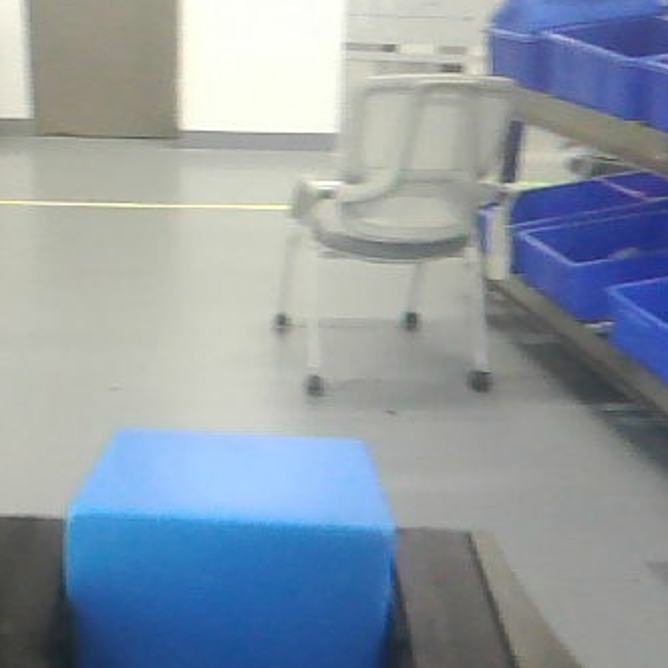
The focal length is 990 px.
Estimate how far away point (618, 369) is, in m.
2.37
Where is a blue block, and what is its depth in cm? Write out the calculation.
Location: (228, 556)
Edge pixels: (76, 612), (385, 630)
Apparent size = √((385 − 76)² + (630 − 612)²) = 310 px
Real size ≈ 3.2 cm
Depth = focal length × real size ÷ apparent size = 990 × 3.2 ÷ 310 = 10.2 cm
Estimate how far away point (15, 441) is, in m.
2.32
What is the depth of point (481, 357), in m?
2.70
